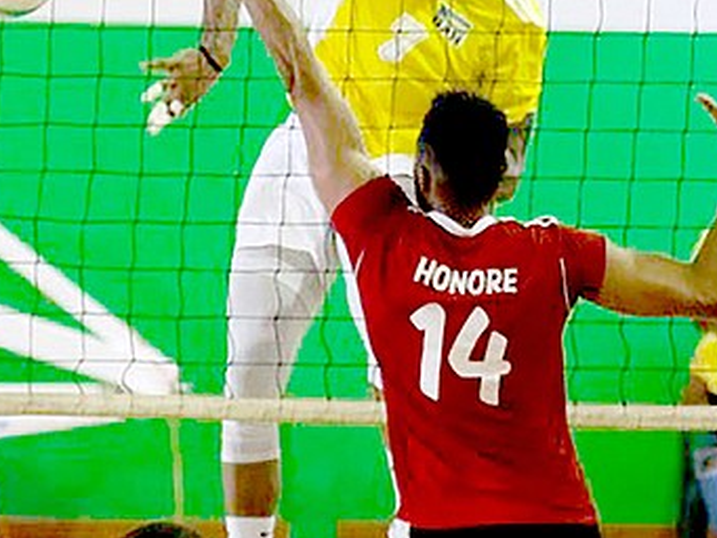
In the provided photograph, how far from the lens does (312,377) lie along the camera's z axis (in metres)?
23.4

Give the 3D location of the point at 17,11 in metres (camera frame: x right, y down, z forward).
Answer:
(-0.83, -0.63, 11.58)

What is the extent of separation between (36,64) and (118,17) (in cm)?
49

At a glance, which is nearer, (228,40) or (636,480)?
(228,40)

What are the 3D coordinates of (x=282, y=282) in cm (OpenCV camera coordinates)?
(-22, 4, 1366)

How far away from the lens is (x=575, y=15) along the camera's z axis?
2356 centimetres

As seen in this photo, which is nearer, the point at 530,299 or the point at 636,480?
the point at 530,299

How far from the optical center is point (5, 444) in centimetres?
2323

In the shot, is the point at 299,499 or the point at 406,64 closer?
the point at 406,64

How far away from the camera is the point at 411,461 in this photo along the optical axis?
34.4 feet

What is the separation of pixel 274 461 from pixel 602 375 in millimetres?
9478

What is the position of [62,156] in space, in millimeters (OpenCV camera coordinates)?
(-1437, -545, 23094)

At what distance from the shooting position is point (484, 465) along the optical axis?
405 inches

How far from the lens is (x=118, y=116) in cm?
2311

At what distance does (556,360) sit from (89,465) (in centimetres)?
1311

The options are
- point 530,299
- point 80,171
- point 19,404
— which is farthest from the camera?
point 80,171

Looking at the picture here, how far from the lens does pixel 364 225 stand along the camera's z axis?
10.5 m

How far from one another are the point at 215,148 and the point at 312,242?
9434 millimetres

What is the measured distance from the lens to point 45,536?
76.3ft

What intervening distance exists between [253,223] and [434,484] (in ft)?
11.4

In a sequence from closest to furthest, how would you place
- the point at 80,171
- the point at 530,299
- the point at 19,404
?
the point at 530,299 → the point at 19,404 → the point at 80,171

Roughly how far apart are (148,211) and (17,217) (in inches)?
26.9

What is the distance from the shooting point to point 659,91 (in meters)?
23.8
